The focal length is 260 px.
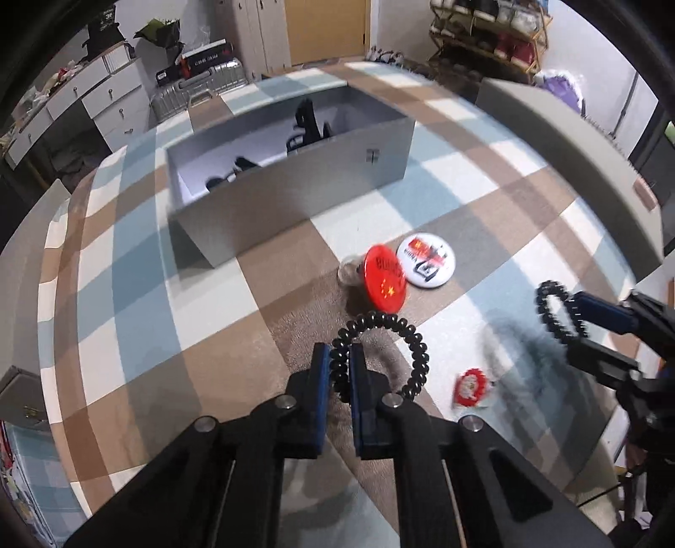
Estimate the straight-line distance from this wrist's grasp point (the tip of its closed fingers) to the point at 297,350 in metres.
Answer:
0.033

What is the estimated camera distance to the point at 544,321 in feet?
0.357

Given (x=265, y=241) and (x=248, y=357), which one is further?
(x=265, y=241)

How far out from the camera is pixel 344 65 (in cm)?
38.1

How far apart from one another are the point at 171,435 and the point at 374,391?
14.3 centimetres

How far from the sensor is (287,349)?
153 mm

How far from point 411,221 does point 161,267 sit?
20.9 centimetres

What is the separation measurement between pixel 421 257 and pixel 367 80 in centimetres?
37.2

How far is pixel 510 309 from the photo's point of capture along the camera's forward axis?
16.1 cm

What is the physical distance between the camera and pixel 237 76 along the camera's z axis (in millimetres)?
846

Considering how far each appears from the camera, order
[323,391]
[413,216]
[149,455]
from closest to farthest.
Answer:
[323,391], [149,455], [413,216]

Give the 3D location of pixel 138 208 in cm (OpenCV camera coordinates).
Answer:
(-22.2, -8.9, 21.5)

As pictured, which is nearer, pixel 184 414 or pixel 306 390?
pixel 306 390

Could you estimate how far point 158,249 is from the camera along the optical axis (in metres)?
0.189

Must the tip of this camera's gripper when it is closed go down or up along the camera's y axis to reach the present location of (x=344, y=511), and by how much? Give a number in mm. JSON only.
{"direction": "down", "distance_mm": 95}

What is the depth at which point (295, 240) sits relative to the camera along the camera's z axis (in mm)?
187

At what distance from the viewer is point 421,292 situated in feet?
0.551

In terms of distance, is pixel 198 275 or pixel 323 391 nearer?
pixel 323 391

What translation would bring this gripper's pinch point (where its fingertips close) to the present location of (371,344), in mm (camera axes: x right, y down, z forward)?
(20, -1, 24)

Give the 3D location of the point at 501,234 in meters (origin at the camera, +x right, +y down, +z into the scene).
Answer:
(0.142, -0.047, 0.190)

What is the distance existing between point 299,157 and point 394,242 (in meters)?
0.091

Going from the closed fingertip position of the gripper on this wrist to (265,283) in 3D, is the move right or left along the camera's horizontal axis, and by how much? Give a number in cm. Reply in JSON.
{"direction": "left", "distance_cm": 4.9}

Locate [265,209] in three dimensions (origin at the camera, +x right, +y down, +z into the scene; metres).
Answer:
(-0.048, -0.052, 0.162)

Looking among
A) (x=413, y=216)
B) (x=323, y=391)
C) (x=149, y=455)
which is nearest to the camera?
(x=323, y=391)

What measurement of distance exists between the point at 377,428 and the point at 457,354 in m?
0.102

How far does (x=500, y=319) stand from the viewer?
158 mm

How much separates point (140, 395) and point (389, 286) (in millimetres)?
191
